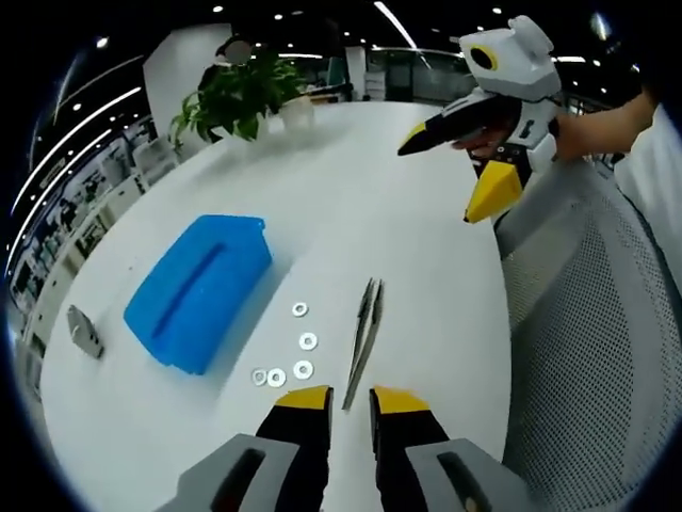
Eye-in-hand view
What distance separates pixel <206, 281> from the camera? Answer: Around 0.233 meters.
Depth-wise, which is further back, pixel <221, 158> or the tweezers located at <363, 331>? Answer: Farther: pixel <221, 158>
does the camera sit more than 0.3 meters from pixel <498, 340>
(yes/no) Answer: no
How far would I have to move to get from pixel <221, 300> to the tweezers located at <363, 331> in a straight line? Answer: The distance is about 0.131 meters.
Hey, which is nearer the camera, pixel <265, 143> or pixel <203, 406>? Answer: Pixel <203, 406> is nearer.
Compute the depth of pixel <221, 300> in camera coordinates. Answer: Approximately 0.177 meters.
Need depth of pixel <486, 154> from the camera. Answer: The depth is 0.183 meters.
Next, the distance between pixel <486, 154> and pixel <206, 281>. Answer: Around 0.353 meters, point to point.
